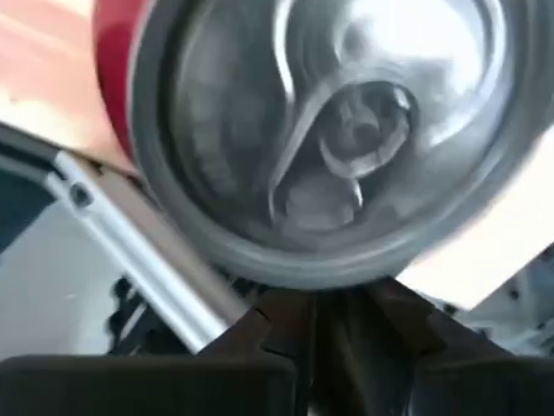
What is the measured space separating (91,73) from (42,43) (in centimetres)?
1.8

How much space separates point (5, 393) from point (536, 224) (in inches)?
12.38

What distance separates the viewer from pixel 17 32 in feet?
0.466

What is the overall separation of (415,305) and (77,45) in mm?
146

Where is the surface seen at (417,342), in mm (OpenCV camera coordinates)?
(22, 21, 62)

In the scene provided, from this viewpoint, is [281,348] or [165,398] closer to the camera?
[165,398]

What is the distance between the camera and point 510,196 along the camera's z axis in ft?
0.816

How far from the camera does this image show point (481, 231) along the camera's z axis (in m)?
0.266

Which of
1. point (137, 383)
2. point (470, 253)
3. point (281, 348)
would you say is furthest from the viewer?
point (470, 253)

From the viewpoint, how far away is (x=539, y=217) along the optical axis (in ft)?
0.885

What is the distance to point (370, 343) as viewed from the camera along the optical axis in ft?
0.262

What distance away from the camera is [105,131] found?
17.1 centimetres

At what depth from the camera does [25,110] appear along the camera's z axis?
0.159 m

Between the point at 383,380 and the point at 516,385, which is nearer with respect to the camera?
the point at 516,385

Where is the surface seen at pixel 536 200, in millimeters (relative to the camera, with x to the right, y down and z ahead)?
(172, -5, 257)

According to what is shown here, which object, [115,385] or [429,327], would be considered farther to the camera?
[429,327]

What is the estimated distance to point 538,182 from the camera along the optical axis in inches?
9.66

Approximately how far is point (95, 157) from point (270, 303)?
133 mm

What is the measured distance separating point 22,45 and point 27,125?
3.2 cm

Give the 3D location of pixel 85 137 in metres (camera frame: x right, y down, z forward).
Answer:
(-0.080, -0.030, 0.171)

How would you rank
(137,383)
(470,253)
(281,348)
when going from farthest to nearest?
(470,253)
(281,348)
(137,383)

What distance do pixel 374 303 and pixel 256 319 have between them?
0.024m

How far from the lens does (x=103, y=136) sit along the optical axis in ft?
0.564
